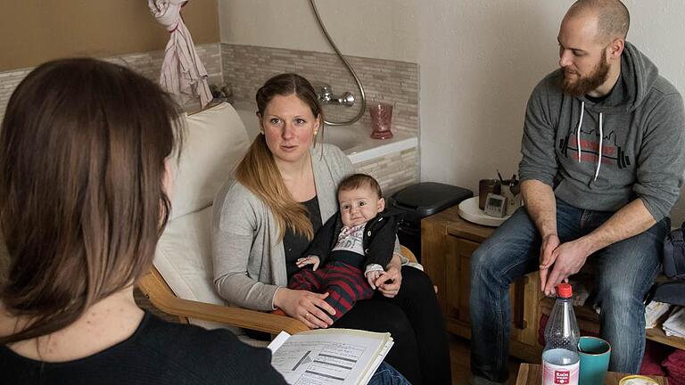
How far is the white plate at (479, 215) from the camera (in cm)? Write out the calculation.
Edges: (458, 204), (507, 218)
True size: about 18.3 cm
Size in the image = sqrt((507 - 458)^2 + (218 - 204)^2) = 51 px
Focal length: about 780 px
Distance from the camera = focal length * true size / size in the image = 780 * 18.3 / 51 = 279.9 cm
